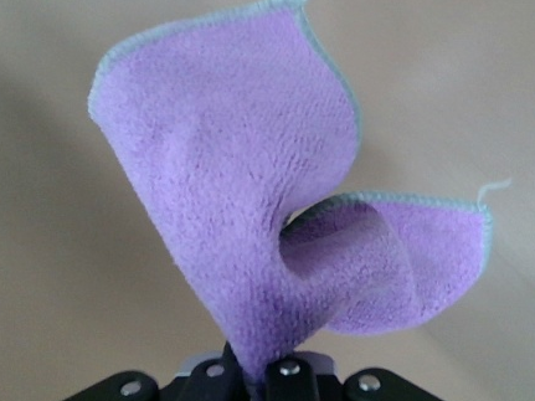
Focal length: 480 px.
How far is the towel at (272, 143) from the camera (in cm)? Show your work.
True size ≈ 12.6 cm
Opposite edges: (194, 18), (390, 329)
Size in pixels = √((390 − 194)² + (329 − 18)²) = 368 px
Distance from the camera = focal length × true size ÷ size in pixels = 480 × 12.6 ÷ 368 = 16.4 cm
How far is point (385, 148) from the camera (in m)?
0.431
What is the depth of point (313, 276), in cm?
14.0
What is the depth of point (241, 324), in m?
0.126
